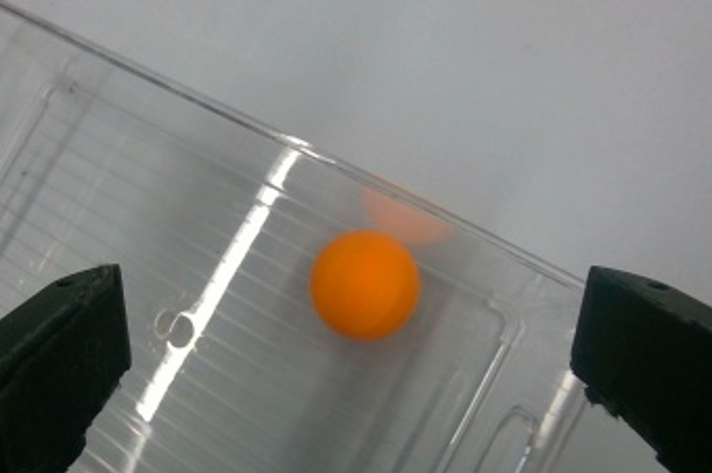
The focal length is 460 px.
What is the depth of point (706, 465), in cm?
6.3
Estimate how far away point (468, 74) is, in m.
0.195
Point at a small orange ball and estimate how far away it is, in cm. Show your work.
Pixel: (363, 277)
Edge pixels: (327, 246), (402, 321)
Apparent size = sqrt((402 - 327)^2 + (321 - 246)^2) = 106 px
True size: about 3.6 cm
Distance = focal length * true size / apparent size = 460 * 3.6 / 106 = 15.6 cm
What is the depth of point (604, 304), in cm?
8.0
